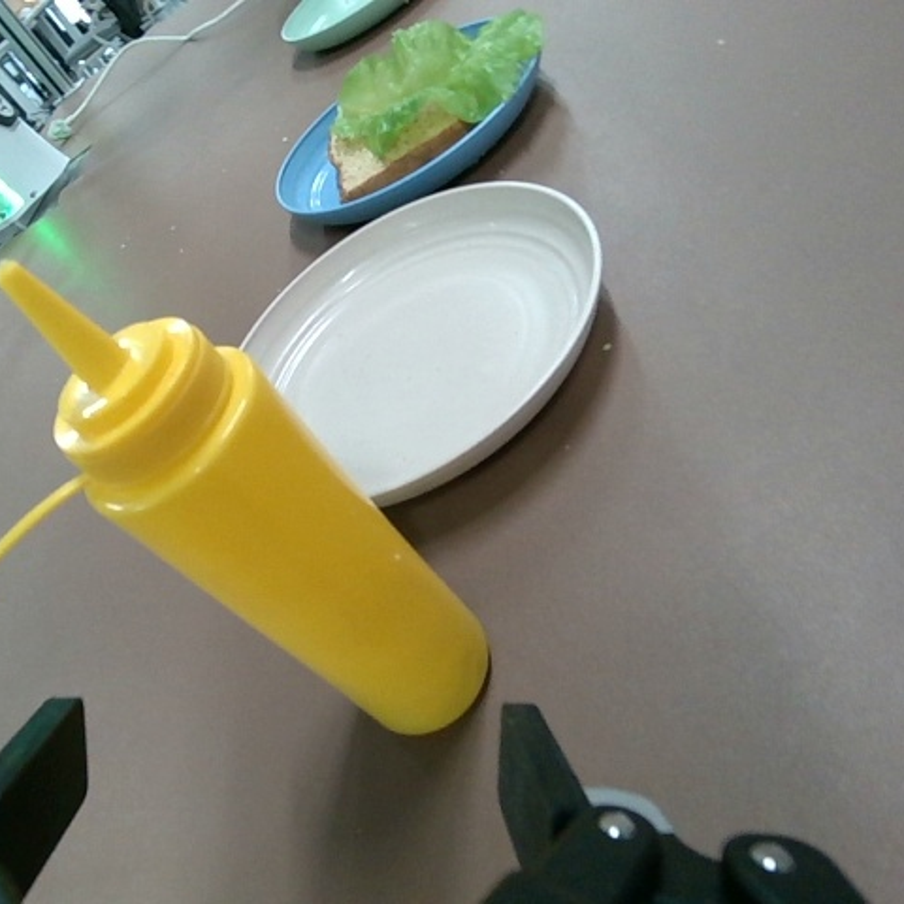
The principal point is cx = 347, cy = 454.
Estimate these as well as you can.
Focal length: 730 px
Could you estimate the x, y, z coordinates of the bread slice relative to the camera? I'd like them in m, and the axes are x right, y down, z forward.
0.056, -0.199, 0.446
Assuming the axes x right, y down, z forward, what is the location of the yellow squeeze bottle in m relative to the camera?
-0.030, 0.000, 0.143
